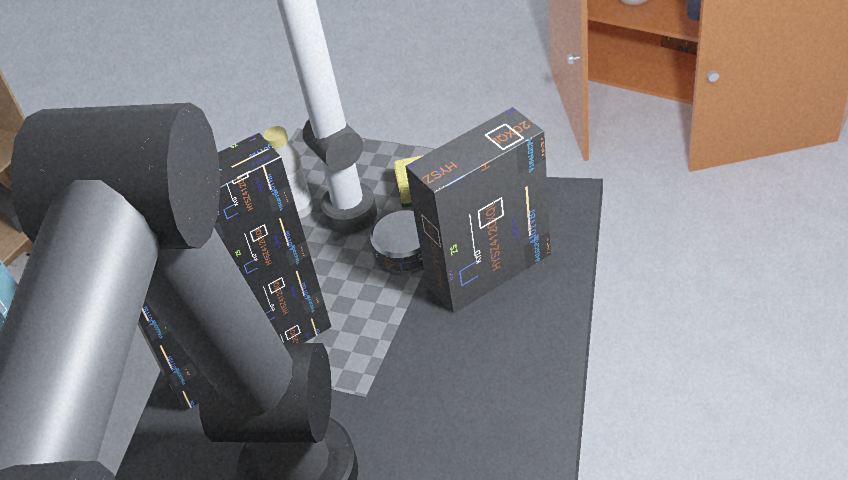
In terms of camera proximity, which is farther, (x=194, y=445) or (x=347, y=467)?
(x=194, y=445)

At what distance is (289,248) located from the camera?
1.174 m

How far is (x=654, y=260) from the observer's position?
8.222ft

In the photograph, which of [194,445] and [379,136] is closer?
[194,445]

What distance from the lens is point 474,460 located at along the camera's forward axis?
1.137m

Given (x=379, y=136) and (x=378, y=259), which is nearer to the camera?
(x=378, y=259)

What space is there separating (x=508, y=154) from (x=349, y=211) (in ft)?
0.965

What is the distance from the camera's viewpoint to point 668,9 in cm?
282.7

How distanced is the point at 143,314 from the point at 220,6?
2.610 m

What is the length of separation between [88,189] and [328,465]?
0.541m

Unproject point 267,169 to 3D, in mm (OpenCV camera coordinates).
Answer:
(-164, -74, 1089)

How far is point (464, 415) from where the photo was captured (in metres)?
1.180

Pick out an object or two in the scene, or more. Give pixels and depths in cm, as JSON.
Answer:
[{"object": "box", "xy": [481, 208], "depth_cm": 119.8}]

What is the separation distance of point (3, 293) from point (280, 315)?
0.307 m

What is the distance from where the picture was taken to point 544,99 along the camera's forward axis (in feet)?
9.773

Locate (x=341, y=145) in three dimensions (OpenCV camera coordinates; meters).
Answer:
(-0.103, -0.118, 1.301)

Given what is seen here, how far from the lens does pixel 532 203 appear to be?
1249 mm

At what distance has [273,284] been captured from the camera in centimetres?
119.3
